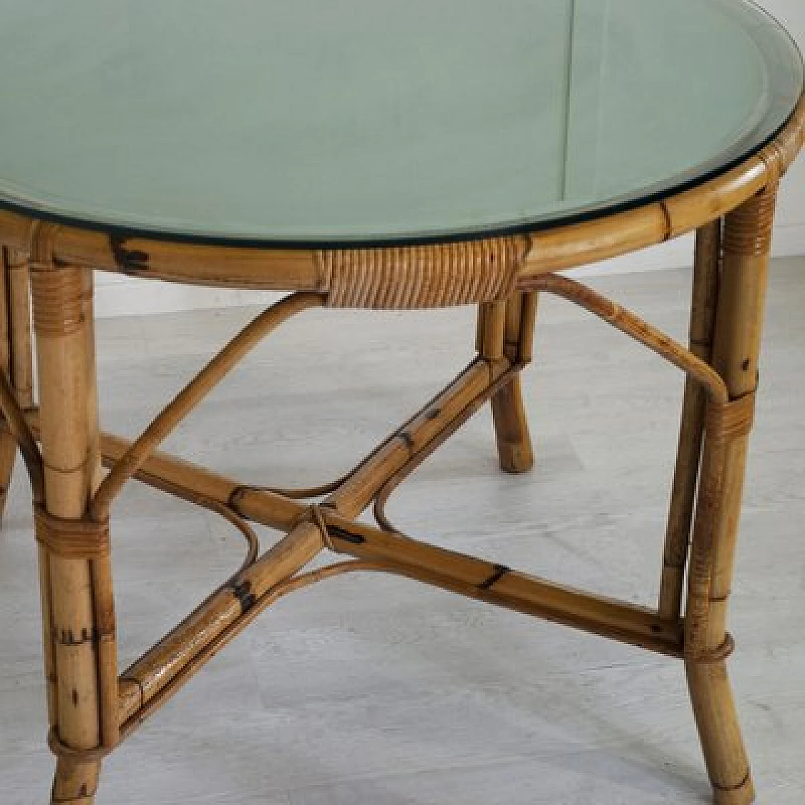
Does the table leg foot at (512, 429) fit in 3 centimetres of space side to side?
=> no
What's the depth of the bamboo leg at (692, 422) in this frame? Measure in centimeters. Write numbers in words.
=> three hundred twelve centimetres
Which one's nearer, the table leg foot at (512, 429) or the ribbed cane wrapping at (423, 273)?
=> the ribbed cane wrapping
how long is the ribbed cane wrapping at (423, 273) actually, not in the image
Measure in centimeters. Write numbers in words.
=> nineteen centimetres
